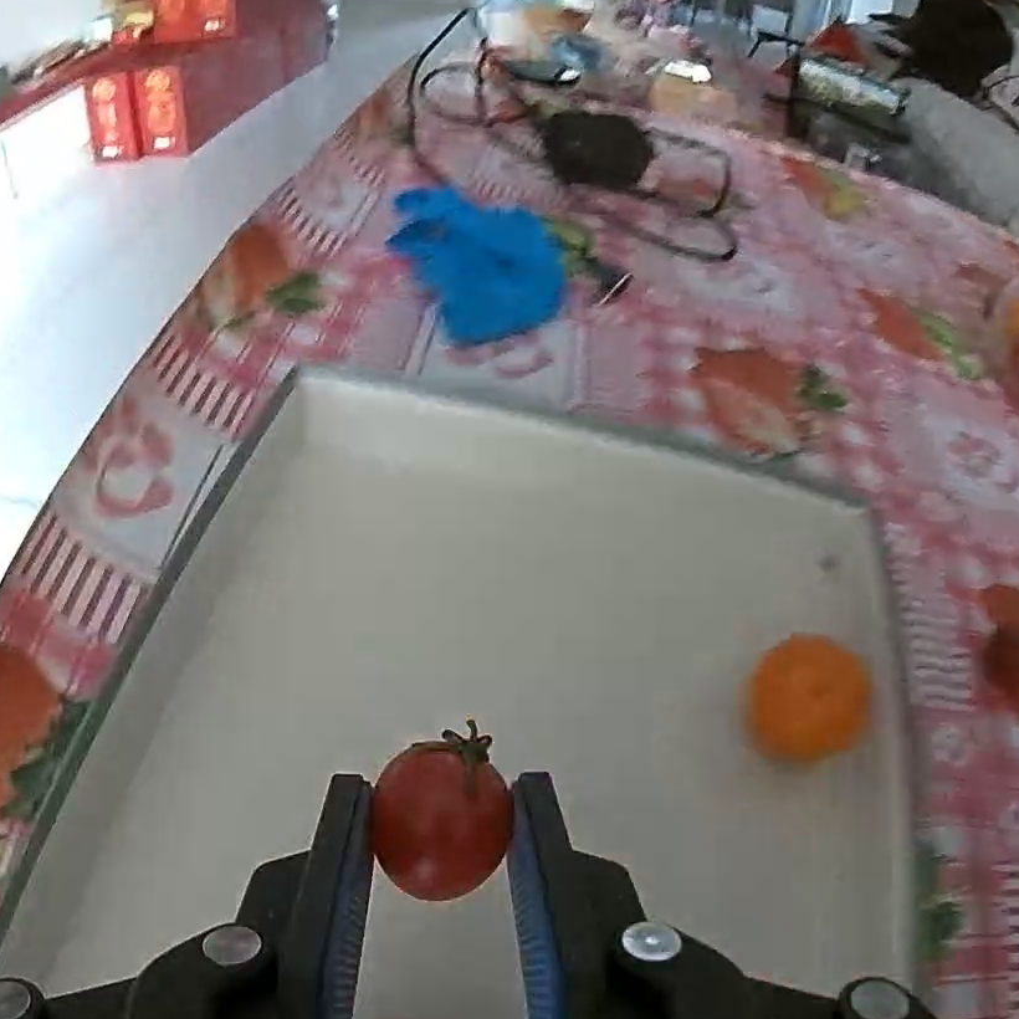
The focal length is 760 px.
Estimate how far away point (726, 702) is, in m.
0.22
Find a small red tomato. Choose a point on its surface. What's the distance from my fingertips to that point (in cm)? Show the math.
Where the fingertips would meet: pixel (433, 805), depth ≈ 13.1 cm
Small red tomato: pixel (444, 817), depth ≈ 10.9 cm
Forward = object depth - fingertip depth = 10.9 - 13.1 = -2.2 cm
Right of the fingertips ≈ 0.2 cm
Down from the fingertips ≈ -0.4 cm
Straight-line distance = sqrt(forward^2 + right^2 + down^2) = sqrt((-2.2)^2 + 0.2^2 + (-0.4)^2) = 2.2 cm
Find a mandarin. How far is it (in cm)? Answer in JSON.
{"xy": [810, 699], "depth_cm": 18.9}
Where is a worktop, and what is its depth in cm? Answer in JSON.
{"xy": [983, 454], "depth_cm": 31.1}
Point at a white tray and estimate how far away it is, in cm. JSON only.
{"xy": [531, 556], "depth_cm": 24.8}
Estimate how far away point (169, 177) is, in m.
1.70
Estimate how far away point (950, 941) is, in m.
0.17
